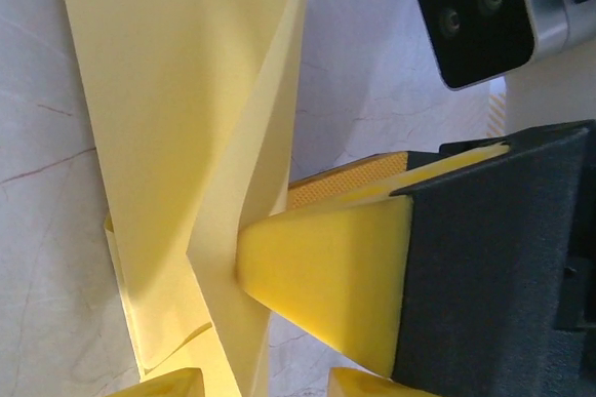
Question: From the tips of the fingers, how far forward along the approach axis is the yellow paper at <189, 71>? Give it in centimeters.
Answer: Roughly 3.9 cm ahead of the tips.

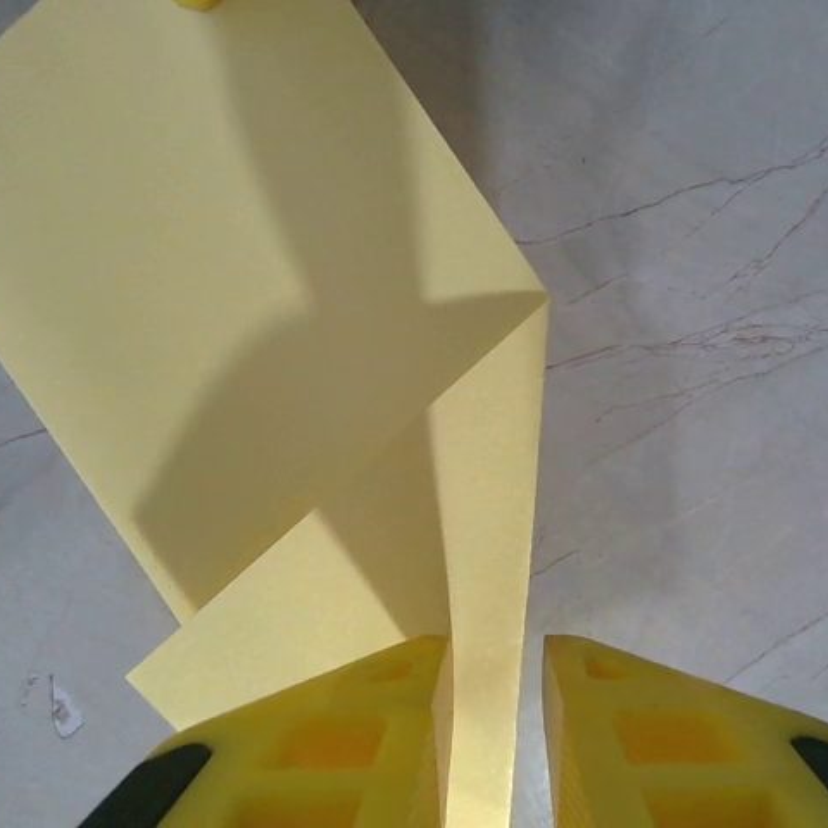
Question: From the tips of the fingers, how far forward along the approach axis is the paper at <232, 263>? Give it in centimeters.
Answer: Roughly 4.1 cm ahead of the tips.

